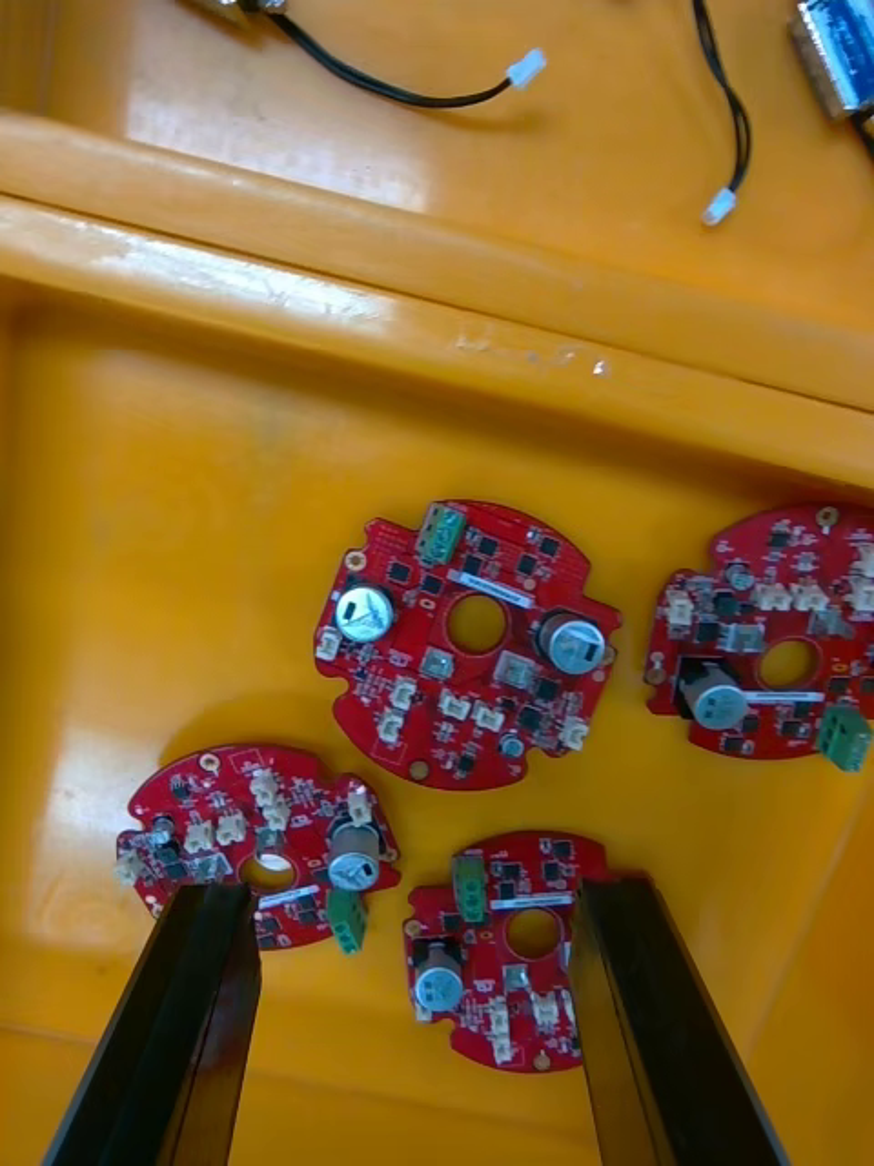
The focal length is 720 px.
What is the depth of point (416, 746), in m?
0.23
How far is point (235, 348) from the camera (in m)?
0.21
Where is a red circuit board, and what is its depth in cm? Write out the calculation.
Pixel: (204, 791)
Edges: (131, 801), (393, 885)
Size in the image = √((393 − 131)² + (885 − 801)²) = 275 px
Real size ≈ 9.3 cm
Depth = focal length × real size ÷ size in the image = 720 × 9.3 ÷ 275 = 24.3 cm
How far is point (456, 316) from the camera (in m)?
0.15
